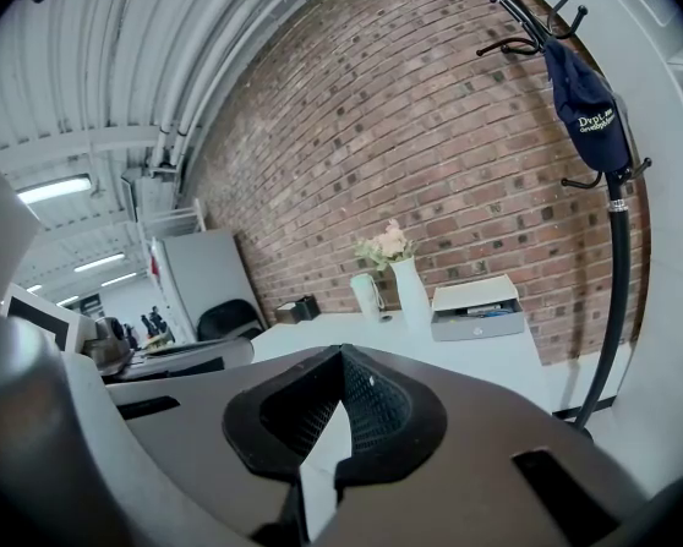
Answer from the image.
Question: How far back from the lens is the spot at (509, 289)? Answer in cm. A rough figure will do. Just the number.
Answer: 40

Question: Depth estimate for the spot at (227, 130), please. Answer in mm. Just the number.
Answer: 1025

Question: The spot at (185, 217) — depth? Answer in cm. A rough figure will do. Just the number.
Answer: 142

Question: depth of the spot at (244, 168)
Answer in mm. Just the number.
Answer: 1030

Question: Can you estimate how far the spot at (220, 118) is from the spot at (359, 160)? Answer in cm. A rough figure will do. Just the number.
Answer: 137

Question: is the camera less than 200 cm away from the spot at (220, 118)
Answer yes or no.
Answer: yes

